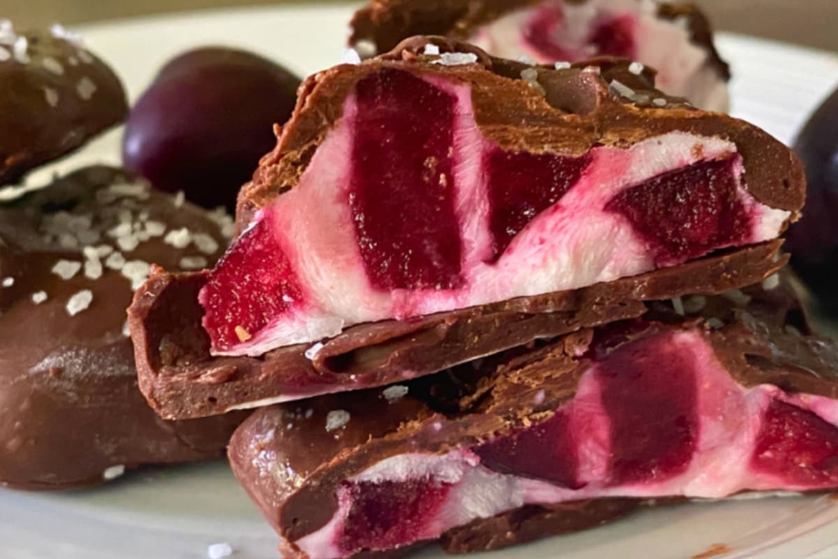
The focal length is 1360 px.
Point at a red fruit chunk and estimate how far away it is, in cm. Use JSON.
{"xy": [405, 183], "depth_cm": 11.3}
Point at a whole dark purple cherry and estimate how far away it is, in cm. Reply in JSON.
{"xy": [208, 122], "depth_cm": 16.9}
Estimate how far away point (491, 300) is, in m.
0.116
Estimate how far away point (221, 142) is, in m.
0.169
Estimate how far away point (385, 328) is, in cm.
11.5
